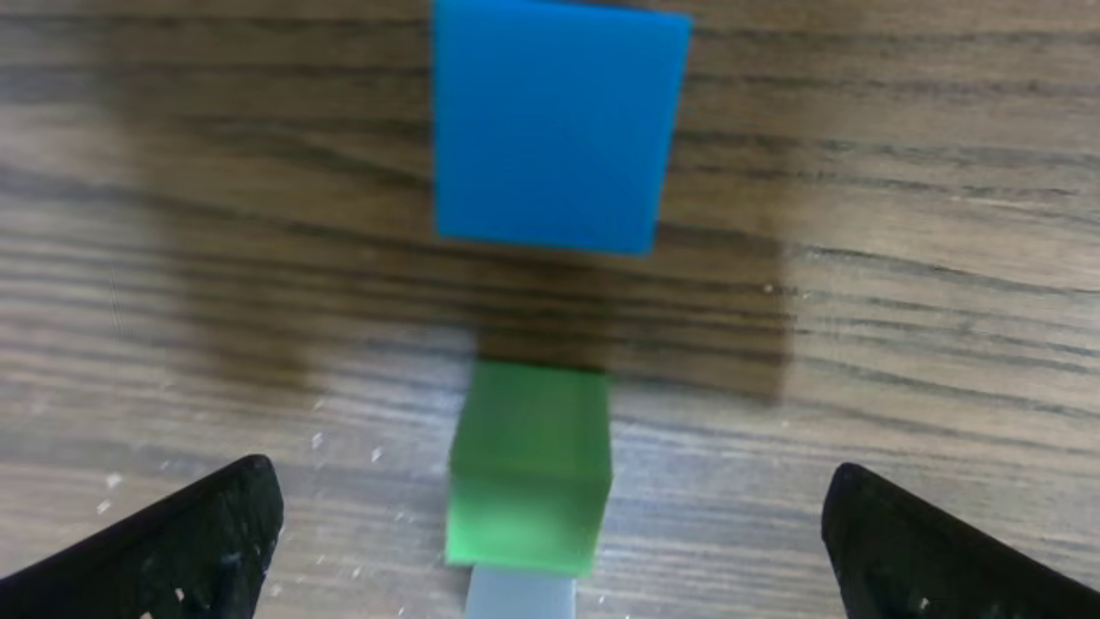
1. Tell me the actual length of the green cube at [528, 465]. Reply in plain English.
Best guess, 35 mm.
2. How wide is the green cube at [528, 465] where the fingers would close on it? Reply in plain English.
I'd estimate 25 mm.
3. Is it the green cube at [528, 465] or the blue cube at [559, 119] that's farther from the camera? Reply in plain English.
The green cube is the farther one.
4. Estimate how far the blue cube at [559, 119] lies from the green cube at [528, 465] in the physical scene. Reply in plain English.
I'd say 52 mm.
